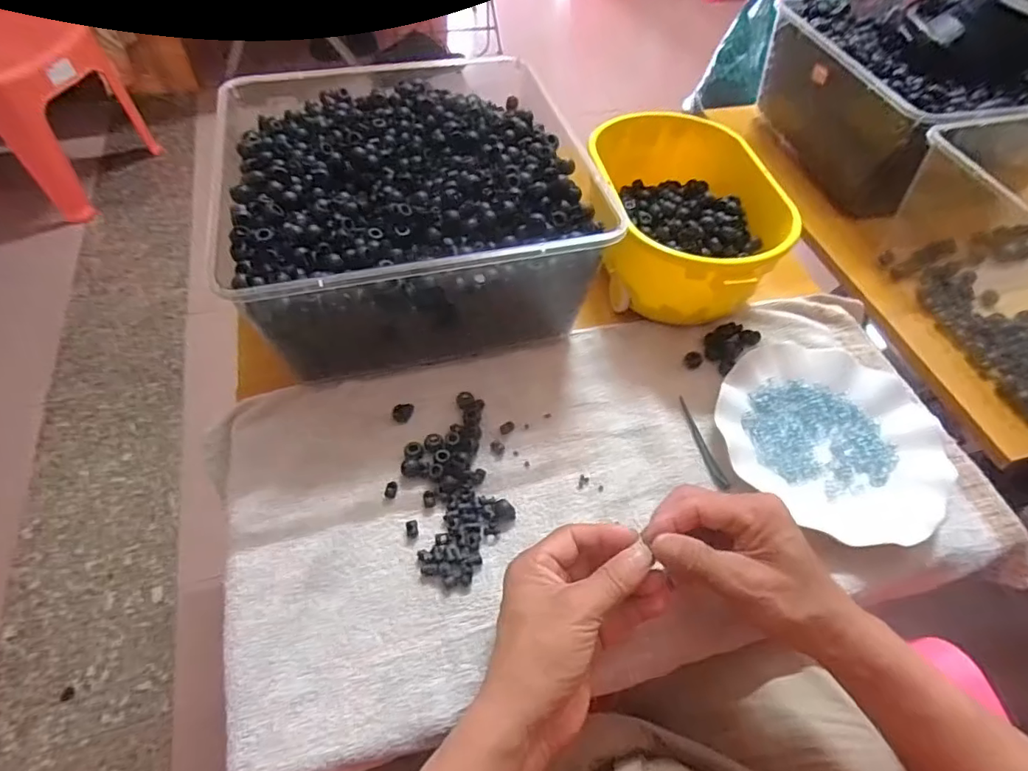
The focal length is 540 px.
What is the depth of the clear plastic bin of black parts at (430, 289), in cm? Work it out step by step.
Opposite edges: (212, 221), (626, 221)
True size across the view: about 38.8 cm
Size in pixels = 626 - 212 = 414 px
Distance from the camera = focal length * true size / size in pixels = 540 * 38.8 / 414 = 50.6 cm
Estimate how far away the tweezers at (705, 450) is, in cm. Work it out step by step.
Opposite edges: (679, 399), (728, 490)
True size across the view: about 8.8 cm
Size in pixels = sqrt((728 - 679)^2 + (490 - 399)^2) = 103 px
Distance from the camera = focal length * true size / size in pixels = 540 * 8.8 / 103 = 46.1 cm
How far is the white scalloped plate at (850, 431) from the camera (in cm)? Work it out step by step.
Opposite edges: (722, 437), (944, 437)
True size across the view: about 18.7 cm
Size in pixels = 944 - 722 = 222 px
Distance from the camera = focal length * true size / size in pixels = 540 * 18.7 / 222 = 45.5 cm
